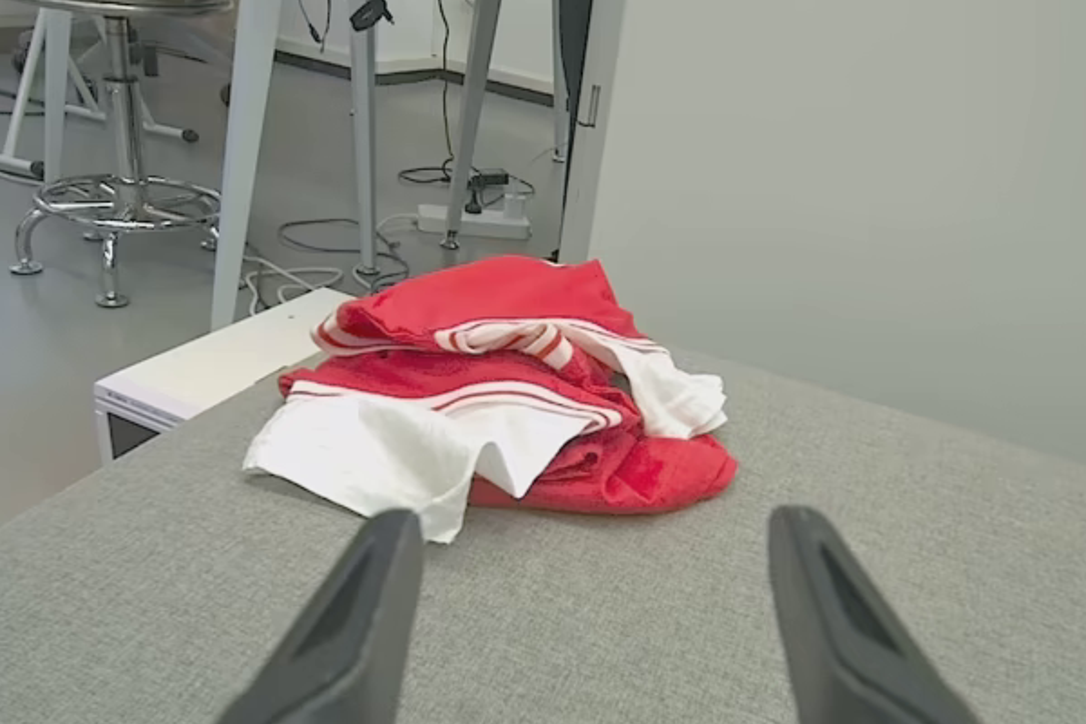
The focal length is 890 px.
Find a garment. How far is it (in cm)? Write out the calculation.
Position in the image: (460, 409)
Opposite edges: (264, 429), (681, 370)
Apparent size = sqrt((681 - 264)**2 + (429 - 370)**2) = 421 px
Actual size ~ 18.4 cm
Distance = focal length * actual size / apparent size = 890 * 18.4 / 421 = 38.9 cm
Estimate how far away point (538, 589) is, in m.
0.325
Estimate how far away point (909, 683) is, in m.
0.078
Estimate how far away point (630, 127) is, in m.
0.767
